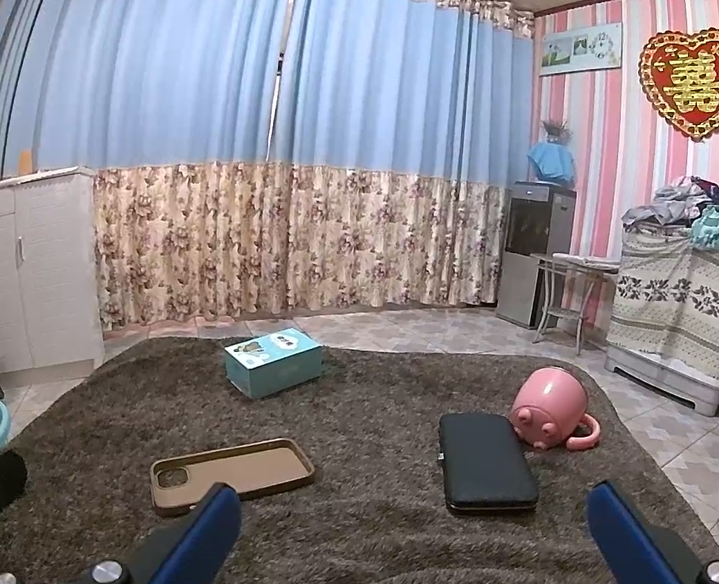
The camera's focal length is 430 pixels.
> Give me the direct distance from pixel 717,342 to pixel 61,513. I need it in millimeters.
I get 2229 millimetres.
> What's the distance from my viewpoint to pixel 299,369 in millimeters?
Looks like 530 millimetres.
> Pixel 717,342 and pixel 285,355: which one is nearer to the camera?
Pixel 285,355 is the nearer one.
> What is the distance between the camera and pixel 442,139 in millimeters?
Roughly 2795 millimetres.
